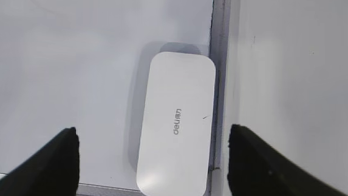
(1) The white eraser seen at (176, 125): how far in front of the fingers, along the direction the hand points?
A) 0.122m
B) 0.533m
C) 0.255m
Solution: A
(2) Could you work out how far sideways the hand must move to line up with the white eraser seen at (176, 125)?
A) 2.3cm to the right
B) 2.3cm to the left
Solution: A
